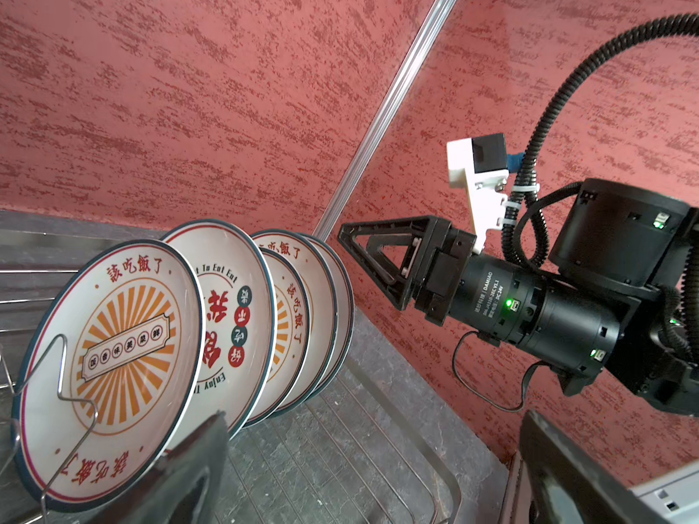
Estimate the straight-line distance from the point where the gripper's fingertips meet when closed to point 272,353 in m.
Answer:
0.157

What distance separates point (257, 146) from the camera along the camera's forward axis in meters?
0.654

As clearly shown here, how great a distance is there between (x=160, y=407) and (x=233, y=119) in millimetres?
516

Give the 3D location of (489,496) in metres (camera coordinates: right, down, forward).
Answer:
(0.231, 0.359, 0.466)

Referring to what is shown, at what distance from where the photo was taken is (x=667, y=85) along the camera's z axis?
49.1 centimetres

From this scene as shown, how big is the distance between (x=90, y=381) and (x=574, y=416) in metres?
0.743

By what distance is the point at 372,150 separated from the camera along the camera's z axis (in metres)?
0.858

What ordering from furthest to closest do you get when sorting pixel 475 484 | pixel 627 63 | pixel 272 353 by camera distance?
pixel 627 63 → pixel 475 484 → pixel 272 353

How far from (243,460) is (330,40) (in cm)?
69.8

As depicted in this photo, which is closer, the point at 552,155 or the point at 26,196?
the point at 26,196

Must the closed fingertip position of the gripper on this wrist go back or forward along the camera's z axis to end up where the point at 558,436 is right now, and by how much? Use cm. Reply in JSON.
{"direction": "back", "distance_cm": 1.9}

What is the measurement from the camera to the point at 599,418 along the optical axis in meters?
0.525

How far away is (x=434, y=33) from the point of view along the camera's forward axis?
0.757m

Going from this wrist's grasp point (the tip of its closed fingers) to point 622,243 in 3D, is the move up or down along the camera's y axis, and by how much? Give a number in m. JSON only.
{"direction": "up", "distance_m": 0.061}

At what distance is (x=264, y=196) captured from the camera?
2.440 ft

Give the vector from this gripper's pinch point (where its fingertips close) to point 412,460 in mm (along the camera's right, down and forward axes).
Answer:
(92, 235, 356)

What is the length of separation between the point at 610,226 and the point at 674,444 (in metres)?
0.594

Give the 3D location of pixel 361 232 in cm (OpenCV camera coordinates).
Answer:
(1.1, -2.2, 23.5)

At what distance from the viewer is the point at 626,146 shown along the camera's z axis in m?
0.522

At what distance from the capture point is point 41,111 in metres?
0.430

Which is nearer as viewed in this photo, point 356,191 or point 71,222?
point 71,222

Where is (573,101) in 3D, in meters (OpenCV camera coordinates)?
(0.470, -0.314, 0.576)

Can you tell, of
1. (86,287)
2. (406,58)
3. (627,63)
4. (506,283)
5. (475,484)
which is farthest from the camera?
(406,58)

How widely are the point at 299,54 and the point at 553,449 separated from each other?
0.692 m

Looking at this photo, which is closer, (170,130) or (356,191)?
(170,130)

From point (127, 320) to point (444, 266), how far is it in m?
0.260

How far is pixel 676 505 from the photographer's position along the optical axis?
0.273 m
